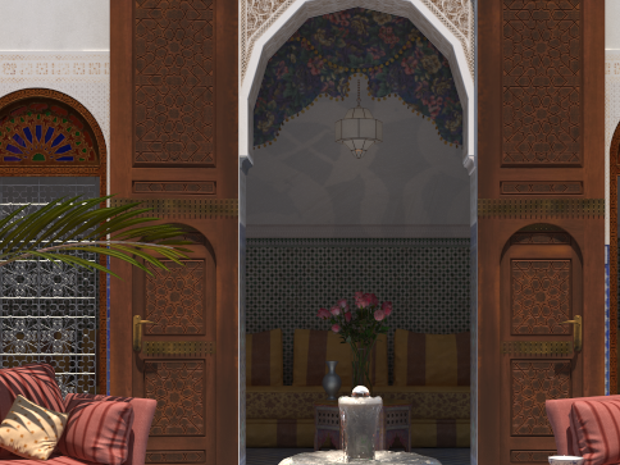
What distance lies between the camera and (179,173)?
201 inches

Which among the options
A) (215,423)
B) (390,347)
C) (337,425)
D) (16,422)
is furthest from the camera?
(390,347)

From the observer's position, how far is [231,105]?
515 centimetres

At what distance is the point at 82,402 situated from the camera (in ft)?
13.9

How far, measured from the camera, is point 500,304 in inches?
198

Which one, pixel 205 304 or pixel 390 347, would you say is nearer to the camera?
pixel 205 304

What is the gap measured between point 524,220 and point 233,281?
1339 millimetres

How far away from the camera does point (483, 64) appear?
5.12 m

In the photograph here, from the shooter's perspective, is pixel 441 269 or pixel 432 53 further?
pixel 441 269

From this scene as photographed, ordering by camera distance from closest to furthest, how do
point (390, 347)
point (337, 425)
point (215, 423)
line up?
point (215, 423) → point (337, 425) → point (390, 347)

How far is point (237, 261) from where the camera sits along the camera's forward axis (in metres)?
5.09

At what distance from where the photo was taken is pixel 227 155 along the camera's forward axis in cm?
513

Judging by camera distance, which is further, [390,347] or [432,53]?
[390,347]

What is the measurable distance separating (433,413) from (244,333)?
5.92 ft

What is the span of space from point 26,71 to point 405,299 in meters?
3.11

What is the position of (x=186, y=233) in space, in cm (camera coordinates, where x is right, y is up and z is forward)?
(-56, -1, 511)

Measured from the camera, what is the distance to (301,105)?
549cm

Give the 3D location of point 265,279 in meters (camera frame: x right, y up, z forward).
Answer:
(-0.29, -0.32, 7.46)

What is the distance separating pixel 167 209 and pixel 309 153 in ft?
8.33

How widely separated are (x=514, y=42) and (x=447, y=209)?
2421mm

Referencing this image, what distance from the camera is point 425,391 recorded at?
21.9 ft

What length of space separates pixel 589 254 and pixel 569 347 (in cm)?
43

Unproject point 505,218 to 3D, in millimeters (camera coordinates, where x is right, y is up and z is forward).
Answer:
(882, 61, 5052)
